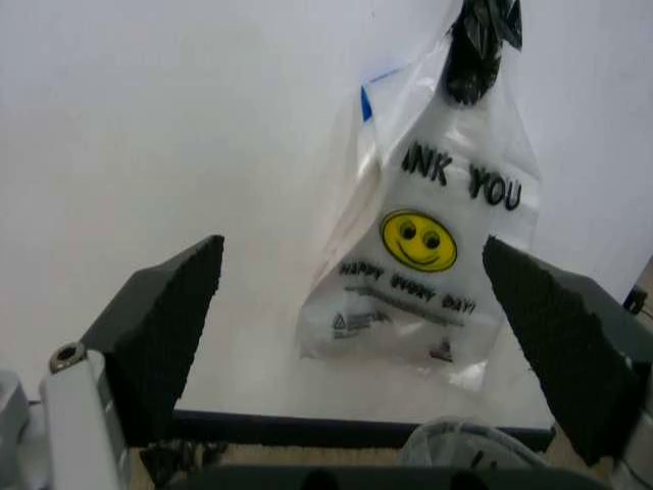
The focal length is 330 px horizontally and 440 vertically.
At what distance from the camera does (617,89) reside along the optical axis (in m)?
0.481

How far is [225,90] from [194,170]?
87 millimetres

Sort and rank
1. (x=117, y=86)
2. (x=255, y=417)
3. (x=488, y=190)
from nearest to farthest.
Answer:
(x=117, y=86) < (x=488, y=190) < (x=255, y=417)

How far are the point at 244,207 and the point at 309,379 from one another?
265 mm

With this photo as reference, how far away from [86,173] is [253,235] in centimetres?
20.8

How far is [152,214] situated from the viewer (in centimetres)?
42.8

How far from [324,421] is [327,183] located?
1.174 feet

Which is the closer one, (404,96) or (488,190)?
(404,96)

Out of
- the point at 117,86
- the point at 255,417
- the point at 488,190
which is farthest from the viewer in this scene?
the point at 255,417

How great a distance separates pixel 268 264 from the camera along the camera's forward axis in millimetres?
484

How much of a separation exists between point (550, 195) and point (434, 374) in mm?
284

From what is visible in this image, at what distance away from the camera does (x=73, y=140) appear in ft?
1.254

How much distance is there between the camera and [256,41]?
380 mm

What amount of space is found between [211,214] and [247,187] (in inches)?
2.21

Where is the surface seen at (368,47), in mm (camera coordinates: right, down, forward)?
(55, -183, 403)

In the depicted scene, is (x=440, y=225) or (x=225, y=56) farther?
(x=440, y=225)

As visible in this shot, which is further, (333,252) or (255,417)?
(255,417)

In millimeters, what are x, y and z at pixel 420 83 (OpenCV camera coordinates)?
(112, -142, 380)

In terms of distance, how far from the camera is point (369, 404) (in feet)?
2.078

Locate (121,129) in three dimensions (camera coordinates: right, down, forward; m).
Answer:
(-0.238, -0.104, 0.387)

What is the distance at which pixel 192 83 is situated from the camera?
15.08 inches

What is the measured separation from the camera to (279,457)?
603 millimetres

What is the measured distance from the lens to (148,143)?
15.64 inches
